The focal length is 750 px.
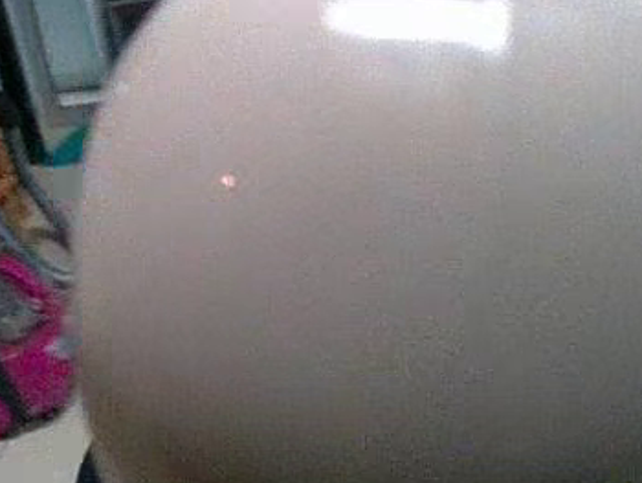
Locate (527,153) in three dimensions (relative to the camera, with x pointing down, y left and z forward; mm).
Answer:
(-8, -19, 73)

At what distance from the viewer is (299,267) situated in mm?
61

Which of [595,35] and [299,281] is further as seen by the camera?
[595,35]

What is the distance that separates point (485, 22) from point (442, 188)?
0.094ft

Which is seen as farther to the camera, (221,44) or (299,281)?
(221,44)

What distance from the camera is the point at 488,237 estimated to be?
0.221 ft

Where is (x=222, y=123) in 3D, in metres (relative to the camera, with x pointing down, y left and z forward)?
(-0.014, 0.012, 0.092)

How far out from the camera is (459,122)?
0.073 m

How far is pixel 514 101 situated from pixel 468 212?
15mm

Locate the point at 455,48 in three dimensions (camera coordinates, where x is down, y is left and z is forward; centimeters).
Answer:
(-2.1, -1.4, 8.2)

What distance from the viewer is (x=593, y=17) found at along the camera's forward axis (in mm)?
88

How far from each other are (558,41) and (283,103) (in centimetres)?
3.1

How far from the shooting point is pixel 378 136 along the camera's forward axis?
0.237ft

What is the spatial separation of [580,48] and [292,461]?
5.3cm

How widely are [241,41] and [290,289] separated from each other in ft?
0.158

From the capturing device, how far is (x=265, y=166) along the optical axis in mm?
75

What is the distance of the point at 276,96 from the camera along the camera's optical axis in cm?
9.0

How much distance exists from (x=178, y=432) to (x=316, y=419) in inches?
0.94

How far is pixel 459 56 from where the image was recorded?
8.1 cm

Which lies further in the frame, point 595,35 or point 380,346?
point 595,35

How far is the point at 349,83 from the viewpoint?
79 millimetres
